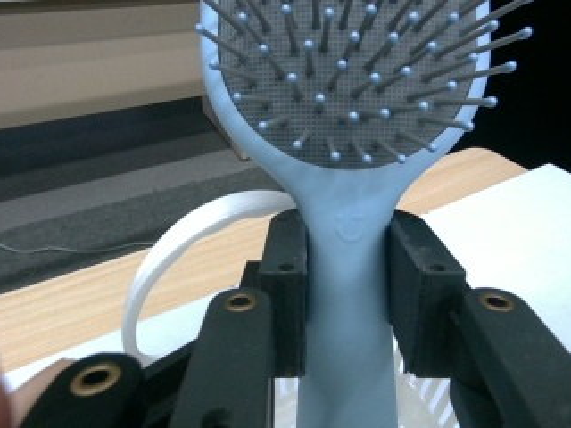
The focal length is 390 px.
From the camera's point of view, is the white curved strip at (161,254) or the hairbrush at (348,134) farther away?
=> The white curved strip.
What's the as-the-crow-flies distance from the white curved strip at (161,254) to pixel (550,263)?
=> 33.3 cm.
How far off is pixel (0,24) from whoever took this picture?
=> 114.6 cm.
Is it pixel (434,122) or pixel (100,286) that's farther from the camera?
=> Pixel (100,286).
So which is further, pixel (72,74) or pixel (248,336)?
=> Pixel (72,74).
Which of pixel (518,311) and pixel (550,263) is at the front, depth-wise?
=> Pixel (518,311).
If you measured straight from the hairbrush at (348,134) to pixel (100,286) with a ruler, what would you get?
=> 31.0 cm.
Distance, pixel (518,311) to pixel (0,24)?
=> 147.7 cm.
